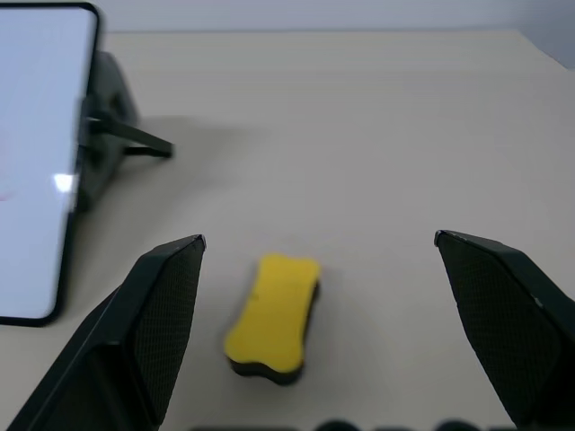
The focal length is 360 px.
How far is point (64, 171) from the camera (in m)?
0.210
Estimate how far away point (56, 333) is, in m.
0.191
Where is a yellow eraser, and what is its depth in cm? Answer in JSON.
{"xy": [264, 343], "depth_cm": 16.8}
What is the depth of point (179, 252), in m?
0.082
